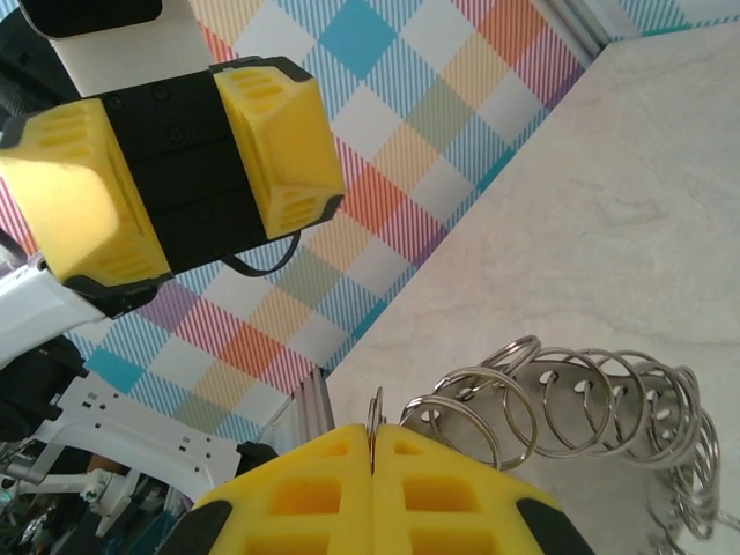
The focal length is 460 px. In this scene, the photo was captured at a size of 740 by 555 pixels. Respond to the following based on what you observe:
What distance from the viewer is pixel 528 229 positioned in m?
0.58

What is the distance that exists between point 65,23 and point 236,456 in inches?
19.02

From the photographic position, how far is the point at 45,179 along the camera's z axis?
10.0cm

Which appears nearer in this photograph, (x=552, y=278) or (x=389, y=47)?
(x=552, y=278)

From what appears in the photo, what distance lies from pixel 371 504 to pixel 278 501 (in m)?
0.02

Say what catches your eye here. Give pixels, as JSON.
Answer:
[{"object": "keyring", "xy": [575, 398]}]

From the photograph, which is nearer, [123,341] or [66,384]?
[66,384]

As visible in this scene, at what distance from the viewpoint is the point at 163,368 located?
801 millimetres

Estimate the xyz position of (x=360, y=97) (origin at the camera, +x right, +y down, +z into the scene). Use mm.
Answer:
(-7, -280, 700)

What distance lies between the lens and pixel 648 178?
46.8 cm

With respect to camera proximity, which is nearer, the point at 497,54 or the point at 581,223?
the point at 581,223

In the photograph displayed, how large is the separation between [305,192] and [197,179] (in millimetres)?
70

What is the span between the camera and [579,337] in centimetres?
42.5

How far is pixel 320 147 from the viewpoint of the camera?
125 millimetres

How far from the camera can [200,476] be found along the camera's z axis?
1.599 ft

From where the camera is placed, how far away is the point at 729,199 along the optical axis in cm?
38.3

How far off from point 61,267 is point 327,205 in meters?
0.07

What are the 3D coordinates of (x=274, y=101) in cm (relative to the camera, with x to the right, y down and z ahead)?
(-2.4, -4.7, 11.9)
